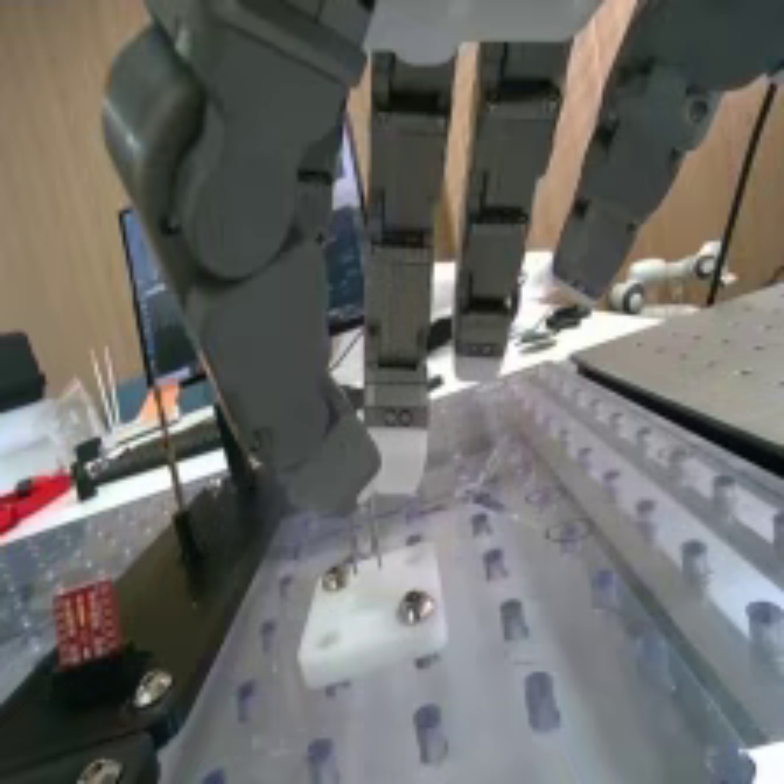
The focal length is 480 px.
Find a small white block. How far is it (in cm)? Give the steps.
Location: (372, 635)
Endpoints: (302, 635), (440, 597)
Apparent size = sqrt((440 - 302)**2 + (635 - 597)**2) = 143 px
Real size ~ 3.9 cm
Depth = focal length * real size / apparent size = 480 * 3.9 / 143 = 13.1 cm
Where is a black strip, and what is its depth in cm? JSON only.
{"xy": [197, 635], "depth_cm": 14.8}
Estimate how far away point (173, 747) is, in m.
0.12
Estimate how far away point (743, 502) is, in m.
0.14
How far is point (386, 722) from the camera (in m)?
0.11
